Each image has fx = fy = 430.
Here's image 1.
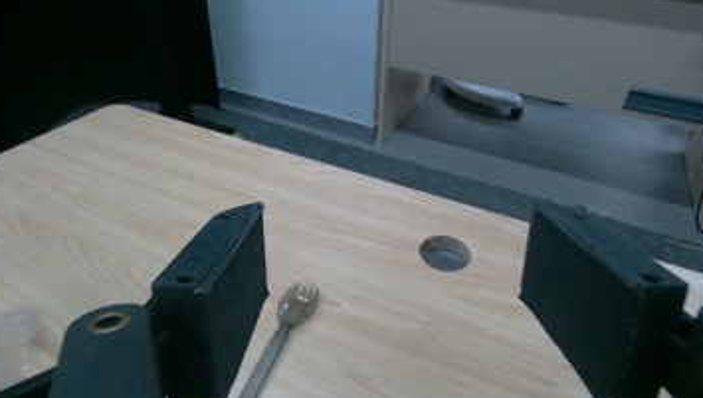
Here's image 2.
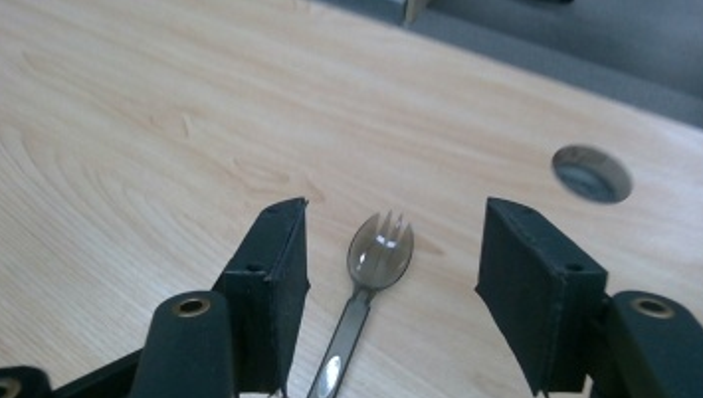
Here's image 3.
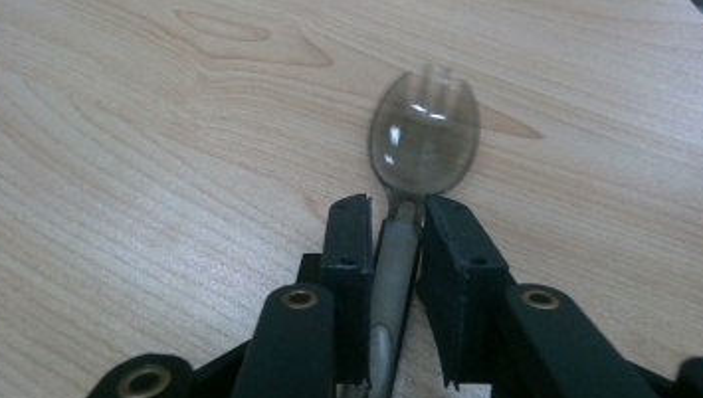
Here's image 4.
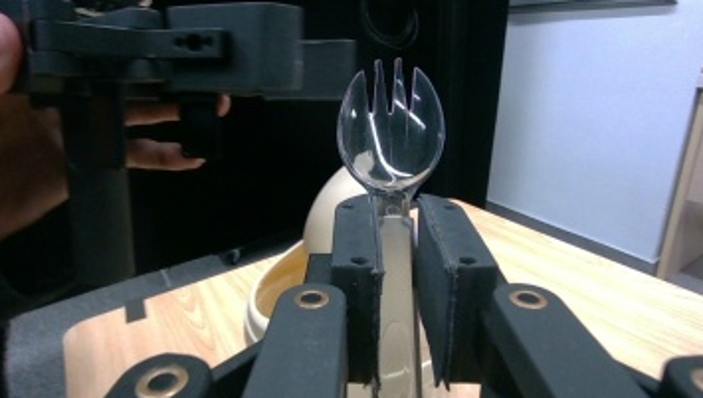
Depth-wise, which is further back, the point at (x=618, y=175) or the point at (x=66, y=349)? the point at (x=618, y=175)
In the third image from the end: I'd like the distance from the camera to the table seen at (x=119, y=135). ~0.27 meters
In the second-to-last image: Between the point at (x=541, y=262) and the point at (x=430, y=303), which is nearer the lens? the point at (x=430, y=303)
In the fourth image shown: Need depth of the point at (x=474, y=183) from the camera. ~1.79 meters
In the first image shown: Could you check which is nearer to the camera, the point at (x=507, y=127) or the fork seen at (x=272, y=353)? the fork seen at (x=272, y=353)
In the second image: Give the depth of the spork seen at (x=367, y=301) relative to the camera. ~0.21 meters
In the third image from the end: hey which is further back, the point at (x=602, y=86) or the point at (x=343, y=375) the point at (x=602, y=86)
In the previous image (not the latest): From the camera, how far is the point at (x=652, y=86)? ~0.14 meters
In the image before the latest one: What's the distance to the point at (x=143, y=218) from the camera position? ~0.12 meters
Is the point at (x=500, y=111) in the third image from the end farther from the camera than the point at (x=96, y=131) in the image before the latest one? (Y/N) Y
